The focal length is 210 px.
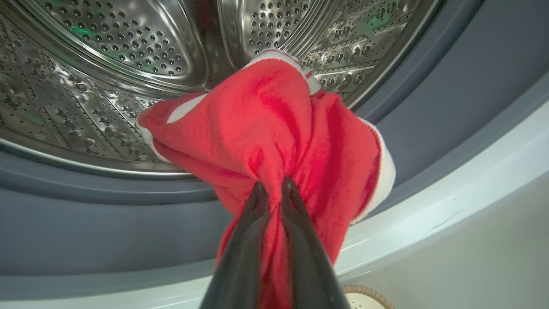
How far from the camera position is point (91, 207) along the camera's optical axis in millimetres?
160

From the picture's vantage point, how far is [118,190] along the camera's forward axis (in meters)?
0.179

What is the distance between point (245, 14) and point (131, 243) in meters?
0.374

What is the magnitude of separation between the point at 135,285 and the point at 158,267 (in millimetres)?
16

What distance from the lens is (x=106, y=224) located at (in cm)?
15.4

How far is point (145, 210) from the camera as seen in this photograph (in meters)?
0.172

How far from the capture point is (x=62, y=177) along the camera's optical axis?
0.166 metres

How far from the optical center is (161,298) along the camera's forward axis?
15.8 centimetres

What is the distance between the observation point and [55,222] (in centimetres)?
13.7

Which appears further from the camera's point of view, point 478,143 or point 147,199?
point 147,199

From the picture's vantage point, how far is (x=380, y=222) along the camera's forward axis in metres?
0.186

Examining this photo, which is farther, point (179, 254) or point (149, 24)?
point (149, 24)

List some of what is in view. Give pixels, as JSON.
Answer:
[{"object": "grey rubber ring", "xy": [107, 232]}, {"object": "steel drum", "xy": [107, 64]}]

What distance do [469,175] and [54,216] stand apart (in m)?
0.307

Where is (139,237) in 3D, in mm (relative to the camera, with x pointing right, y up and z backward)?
(-102, -53, -153)

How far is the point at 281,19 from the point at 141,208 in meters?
0.375

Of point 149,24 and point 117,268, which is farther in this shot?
point 149,24

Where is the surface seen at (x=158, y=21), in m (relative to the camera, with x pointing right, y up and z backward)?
(-0.185, 0.230, -0.320)
